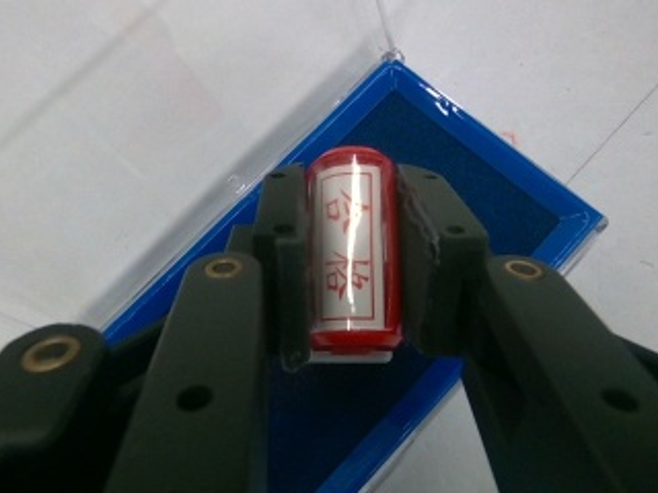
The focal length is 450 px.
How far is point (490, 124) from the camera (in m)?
0.154
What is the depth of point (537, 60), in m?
0.159
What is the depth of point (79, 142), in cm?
16.9
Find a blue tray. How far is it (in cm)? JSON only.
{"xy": [346, 409], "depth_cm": 12.2}
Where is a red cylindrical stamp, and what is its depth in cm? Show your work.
Pixel: (350, 175)
Edges: (351, 146), (356, 360)
Apparent size = sqrt((356 - 351)^2 + (360 - 146)^2) = 214 px
True size: about 5.0 cm
Distance from the camera = focal length * true size / apparent size = 450 * 5.0 / 214 = 10.5 cm
